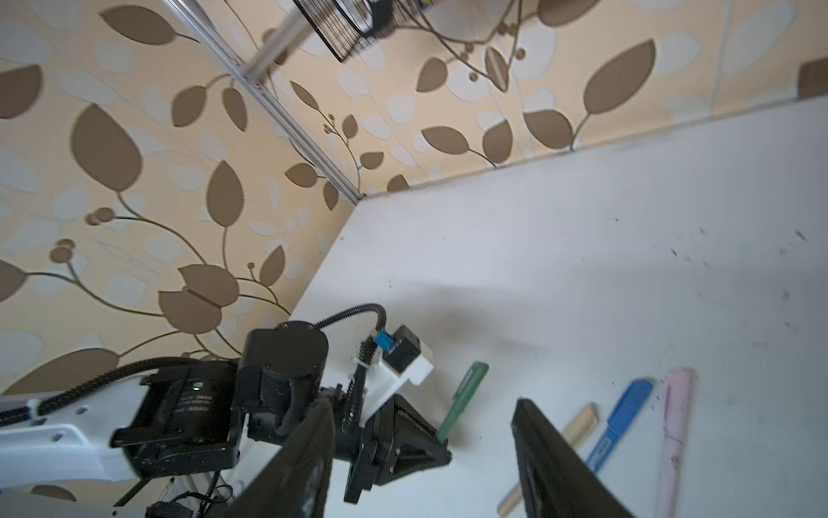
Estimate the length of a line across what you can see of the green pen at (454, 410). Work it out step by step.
Real span ≈ 9.2 cm
Edge pixels: (438, 439), (482, 362)
Span in pixels = √((482 - 438)² + (439 - 362)²) = 89 px
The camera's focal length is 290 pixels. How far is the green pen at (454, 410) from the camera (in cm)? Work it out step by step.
Depth = focal length × real span / span in pixels = 290 × 9.2 / 89 = 30.0 cm
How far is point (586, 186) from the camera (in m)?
0.472
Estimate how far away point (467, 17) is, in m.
0.464
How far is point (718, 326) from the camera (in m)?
0.285
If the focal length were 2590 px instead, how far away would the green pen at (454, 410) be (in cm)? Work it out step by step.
Depth = focal length × real span / span in pixels = 2590 × 9.2 / 89 = 267.7 cm
